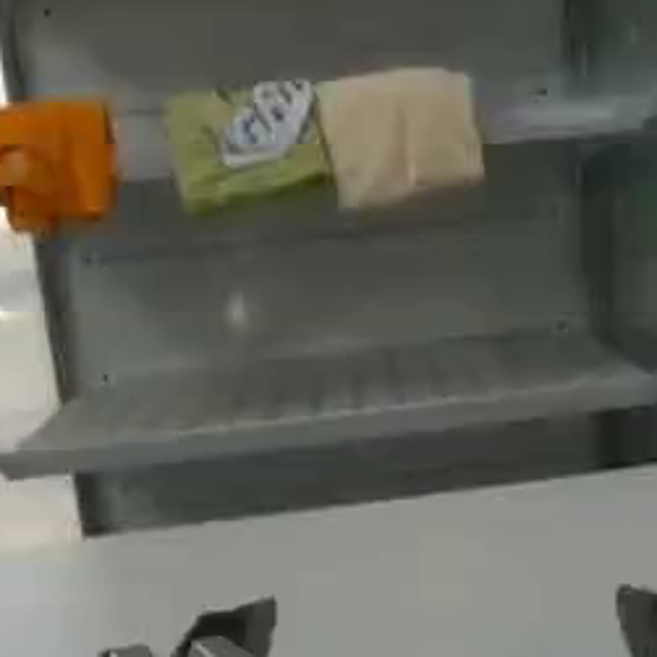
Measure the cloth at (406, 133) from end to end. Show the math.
Real span ≈ 18.7 cm
Edge pixels: (329, 149), (476, 120)
Apparent span = √((476 - 329)² + (149 - 120)²) = 150 px
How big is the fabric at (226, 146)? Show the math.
Real span ≈ 18.0 cm
Edge pixels: (174, 157), (318, 128)
Apparent span = √((318 - 174)² + (157 - 128)²) = 147 px
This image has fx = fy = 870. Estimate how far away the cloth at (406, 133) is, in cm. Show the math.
Distance = focal length · real span / apparent span = 870 · 18.7 / 150 = 108.5 cm
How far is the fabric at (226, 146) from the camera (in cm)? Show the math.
Distance = focal length · real span / apparent span = 870 · 18.0 / 147 = 106.5 cm
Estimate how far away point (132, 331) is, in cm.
148.5
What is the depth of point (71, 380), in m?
1.492
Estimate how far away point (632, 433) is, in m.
1.408
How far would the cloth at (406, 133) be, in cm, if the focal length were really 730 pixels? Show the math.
Distance = focal length · real span / apparent span = 730 · 18.7 / 150 = 91.0 cm
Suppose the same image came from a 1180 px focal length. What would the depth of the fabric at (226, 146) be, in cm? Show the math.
Distance = focal length · real span / apparent span = 1180 · 18.0 / 147 = 144.5 cm
